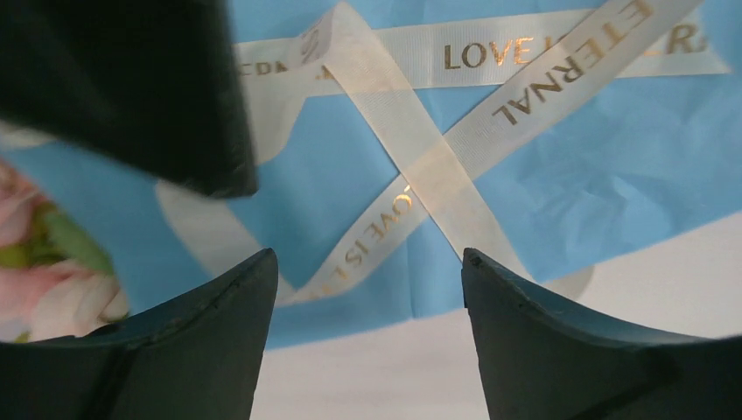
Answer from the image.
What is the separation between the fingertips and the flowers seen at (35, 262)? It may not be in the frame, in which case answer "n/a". 18.1 cm
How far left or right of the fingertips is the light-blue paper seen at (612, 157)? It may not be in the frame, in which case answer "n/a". right by 10.4 cm
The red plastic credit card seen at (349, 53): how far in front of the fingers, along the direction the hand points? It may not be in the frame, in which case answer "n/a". n/a
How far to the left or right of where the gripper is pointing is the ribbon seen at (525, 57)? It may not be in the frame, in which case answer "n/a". right by 6.3 cm
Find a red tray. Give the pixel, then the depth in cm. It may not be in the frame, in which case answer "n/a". n/a
